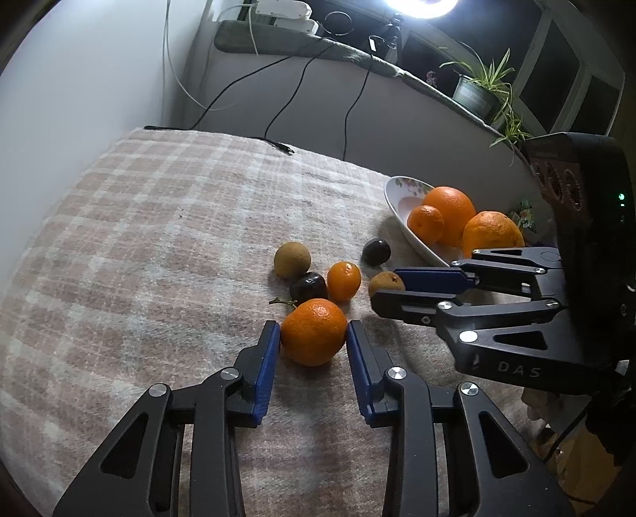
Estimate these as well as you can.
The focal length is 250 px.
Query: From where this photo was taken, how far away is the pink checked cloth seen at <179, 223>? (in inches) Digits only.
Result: 6.6
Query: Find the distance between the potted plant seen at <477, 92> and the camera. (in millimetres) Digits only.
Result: 471
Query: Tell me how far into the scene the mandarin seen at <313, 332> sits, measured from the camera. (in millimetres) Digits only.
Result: 113
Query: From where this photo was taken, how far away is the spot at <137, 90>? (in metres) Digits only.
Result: 0.226
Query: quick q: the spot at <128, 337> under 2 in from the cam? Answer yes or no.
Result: no
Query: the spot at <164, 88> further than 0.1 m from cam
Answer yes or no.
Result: yes
